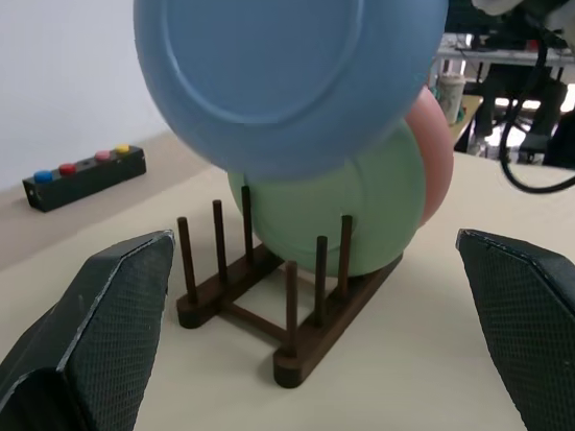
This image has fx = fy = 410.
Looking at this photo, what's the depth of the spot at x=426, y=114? 0.316 m
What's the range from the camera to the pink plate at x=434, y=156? 0.321 m
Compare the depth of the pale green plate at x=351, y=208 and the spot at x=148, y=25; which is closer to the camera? The spot at x=148, y=25
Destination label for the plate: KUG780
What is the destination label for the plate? The destination label for the plate is KUG780.
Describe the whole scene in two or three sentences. A dark brown rack with upright pegs stands on a pale tabletop, with green and pink plates in it and a blue plate in front of them near the top of the view. A black box with a row of colored buttons sits to the left, and black gripper fingers show at both sides. The background at the upper right is cluttered and blurry.
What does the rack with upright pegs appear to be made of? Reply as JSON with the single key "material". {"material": "wood"}
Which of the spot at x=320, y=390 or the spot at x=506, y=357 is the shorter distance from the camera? The spot at x=506, y=357
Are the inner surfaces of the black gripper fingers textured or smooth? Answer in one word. Textured
